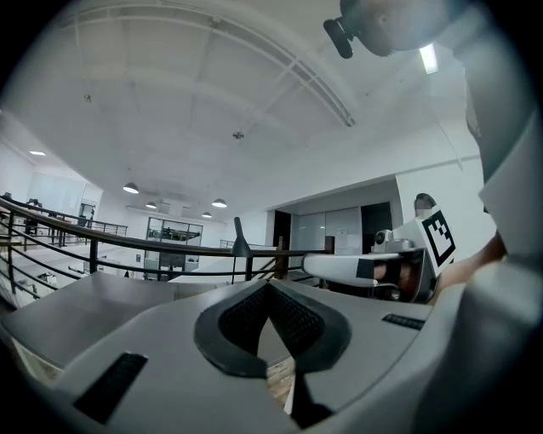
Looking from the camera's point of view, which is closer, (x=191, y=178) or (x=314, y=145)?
(x=314, y=145)

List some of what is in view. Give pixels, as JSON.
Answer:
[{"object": "long black railing", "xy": [94, 254]}]

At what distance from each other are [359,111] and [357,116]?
0.114 metres

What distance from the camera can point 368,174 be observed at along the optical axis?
181.5 cm

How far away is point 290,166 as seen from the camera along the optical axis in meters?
3.407

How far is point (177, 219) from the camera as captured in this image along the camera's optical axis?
604.0 centimetres

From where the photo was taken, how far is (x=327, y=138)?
2.546m

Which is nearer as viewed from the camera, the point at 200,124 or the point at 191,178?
the point at 200,124

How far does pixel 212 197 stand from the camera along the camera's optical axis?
20.867 feet

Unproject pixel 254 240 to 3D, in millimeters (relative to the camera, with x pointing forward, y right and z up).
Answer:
(4906, -644, -911)

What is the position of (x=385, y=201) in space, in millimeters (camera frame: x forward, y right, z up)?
(2930, 3203, 449)

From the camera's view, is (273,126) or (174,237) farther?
(174,237)

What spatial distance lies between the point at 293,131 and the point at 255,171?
7.067 feet

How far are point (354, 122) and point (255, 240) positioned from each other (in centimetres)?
461.7

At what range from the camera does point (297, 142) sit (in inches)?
112.77

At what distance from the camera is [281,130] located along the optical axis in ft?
8.372

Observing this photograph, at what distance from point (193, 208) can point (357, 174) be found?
7.182 meters

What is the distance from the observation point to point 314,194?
270.3 cm
